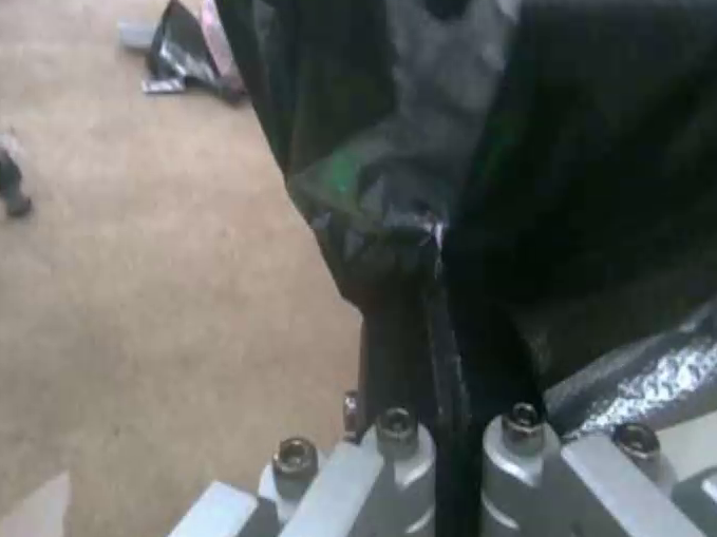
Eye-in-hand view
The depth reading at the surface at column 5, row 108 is 35.6 in.
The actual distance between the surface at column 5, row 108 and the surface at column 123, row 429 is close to 24.0 in.
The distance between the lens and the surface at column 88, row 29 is 47.4 in.
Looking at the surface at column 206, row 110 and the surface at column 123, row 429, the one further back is the surface at column 206, row 110.
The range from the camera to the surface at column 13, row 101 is 36.4 in.
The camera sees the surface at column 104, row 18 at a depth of 49.7 in.
